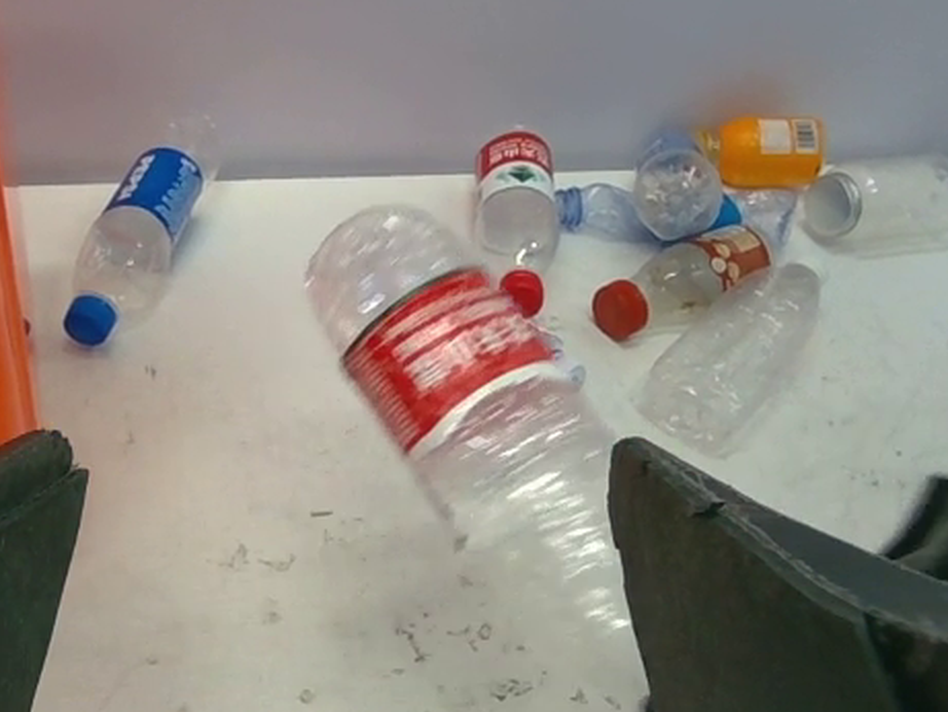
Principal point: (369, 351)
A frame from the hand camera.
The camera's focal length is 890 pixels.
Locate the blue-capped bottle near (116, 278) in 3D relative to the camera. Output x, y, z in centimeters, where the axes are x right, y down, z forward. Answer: [-17.3, -4.9, 60.9]
